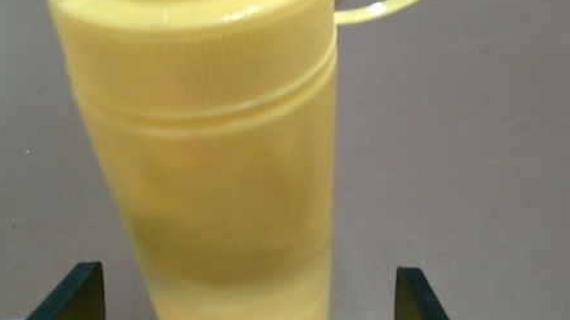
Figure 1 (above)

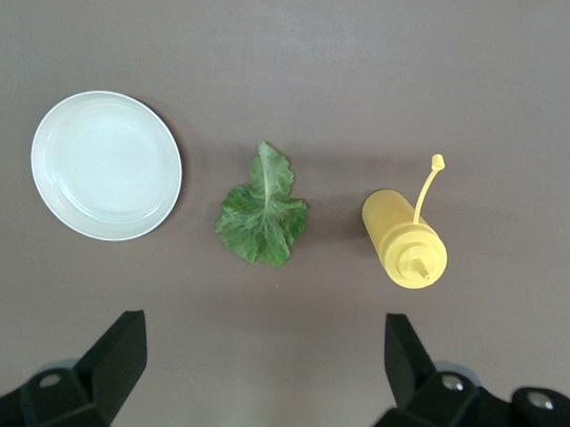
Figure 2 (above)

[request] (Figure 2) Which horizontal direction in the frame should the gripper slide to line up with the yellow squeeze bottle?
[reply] right
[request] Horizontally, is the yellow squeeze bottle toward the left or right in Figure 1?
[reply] left
